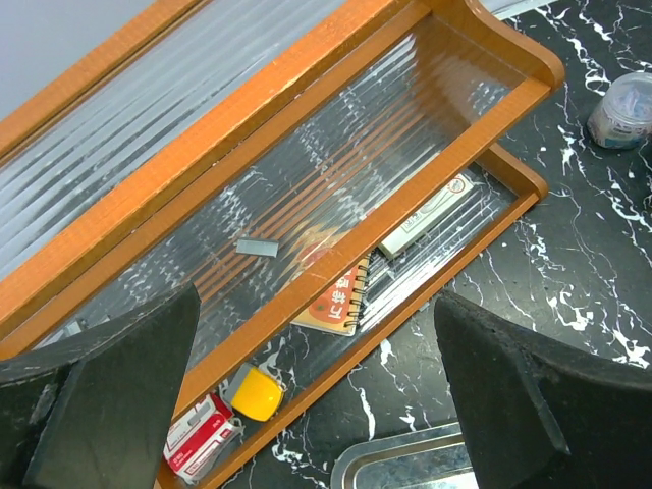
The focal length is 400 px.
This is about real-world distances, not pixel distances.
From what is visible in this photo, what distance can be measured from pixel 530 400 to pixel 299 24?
0.190 meters

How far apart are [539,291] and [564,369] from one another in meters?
0.375

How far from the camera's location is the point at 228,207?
0.329 metres

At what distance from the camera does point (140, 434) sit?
0.338 feet

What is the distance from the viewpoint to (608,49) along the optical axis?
18.76 inches

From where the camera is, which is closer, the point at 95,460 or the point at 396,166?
the point at 95,460

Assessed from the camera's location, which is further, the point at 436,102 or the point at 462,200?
the point at 462,200

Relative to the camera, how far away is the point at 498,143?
1.529 feet

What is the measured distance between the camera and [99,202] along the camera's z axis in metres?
0.179

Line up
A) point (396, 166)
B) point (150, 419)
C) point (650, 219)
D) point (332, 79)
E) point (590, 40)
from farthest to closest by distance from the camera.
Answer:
point (590, 40)
point (650, 219)
point (332, 79)
point (396, 166)
point (150, 419)

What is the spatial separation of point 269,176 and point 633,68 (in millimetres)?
454

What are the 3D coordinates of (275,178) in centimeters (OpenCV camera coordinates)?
(-3.5, -5.7, 33.1)

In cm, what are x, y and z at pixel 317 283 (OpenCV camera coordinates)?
(-0.1, 2.6, 28.5)

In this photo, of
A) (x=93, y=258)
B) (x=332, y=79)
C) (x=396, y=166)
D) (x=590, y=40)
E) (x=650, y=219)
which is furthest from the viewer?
(x=590, y=40)

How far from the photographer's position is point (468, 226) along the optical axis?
1.439 feet

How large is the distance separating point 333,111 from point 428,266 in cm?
19.7

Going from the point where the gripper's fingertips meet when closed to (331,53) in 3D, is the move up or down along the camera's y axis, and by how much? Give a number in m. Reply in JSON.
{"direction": "up", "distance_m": 0.107}

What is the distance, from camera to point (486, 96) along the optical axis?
12.53 inches

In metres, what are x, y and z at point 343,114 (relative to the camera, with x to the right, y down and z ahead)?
(0.021, -0.112, 0.337)

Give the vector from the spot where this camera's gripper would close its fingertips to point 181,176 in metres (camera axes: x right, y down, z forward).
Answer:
(-0.058, -0.050, 0.026)

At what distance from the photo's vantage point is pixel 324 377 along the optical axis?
39.4 centimetres

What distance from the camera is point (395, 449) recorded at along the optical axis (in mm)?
377

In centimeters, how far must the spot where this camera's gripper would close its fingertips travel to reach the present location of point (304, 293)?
13.6

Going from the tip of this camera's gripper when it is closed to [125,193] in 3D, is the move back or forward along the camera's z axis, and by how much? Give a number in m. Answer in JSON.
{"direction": "forward", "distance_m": 0.028}

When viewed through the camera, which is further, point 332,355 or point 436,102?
point 332,355

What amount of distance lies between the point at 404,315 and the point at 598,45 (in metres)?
0.413

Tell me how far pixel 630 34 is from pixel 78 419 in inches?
25.62
